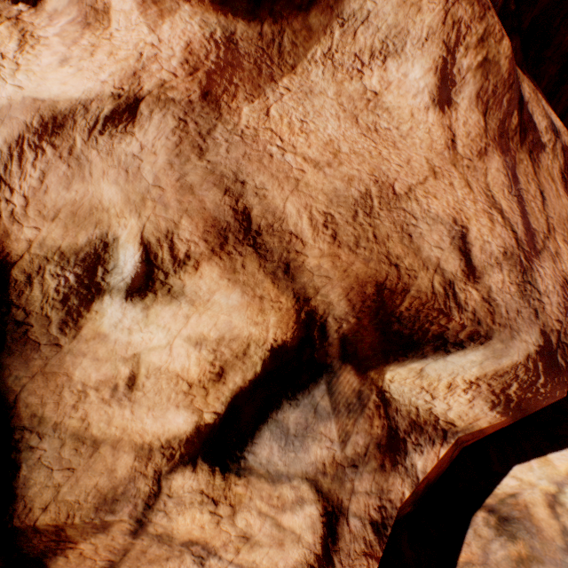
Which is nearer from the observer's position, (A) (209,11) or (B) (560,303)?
(A) (209,11)

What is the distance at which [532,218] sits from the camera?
2.94 m

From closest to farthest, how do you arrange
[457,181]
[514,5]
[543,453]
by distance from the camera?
[457,181] → [543,453] → [514,5]

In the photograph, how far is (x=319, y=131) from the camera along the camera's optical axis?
7.64ft

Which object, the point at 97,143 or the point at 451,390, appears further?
the point at 451,390

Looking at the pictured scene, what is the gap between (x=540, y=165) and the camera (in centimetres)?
349

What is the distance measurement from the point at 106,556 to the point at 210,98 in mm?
3347

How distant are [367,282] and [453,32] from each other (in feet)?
9.33

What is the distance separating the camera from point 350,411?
239 cm

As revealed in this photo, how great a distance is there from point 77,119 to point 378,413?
3.11 meters

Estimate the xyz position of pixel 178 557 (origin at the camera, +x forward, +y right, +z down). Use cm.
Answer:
(204, -75, 196)

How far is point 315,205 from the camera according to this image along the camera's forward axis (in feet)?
6.67

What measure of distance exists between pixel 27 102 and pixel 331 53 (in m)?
2.46

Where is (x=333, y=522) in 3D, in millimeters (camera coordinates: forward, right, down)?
(2137, 371, 1793)

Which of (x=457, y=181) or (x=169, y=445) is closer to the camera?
(x=169, y=445)

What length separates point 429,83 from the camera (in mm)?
2816

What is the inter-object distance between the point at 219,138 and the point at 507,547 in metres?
4.66

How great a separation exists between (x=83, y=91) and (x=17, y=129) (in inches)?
19.0

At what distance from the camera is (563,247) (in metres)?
3.00

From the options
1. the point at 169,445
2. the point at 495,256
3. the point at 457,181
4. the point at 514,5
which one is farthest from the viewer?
the point at 514,5

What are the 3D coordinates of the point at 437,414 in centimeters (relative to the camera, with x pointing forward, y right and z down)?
(255, 138, 118)

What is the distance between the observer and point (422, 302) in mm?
2090

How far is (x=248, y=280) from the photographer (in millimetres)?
2021
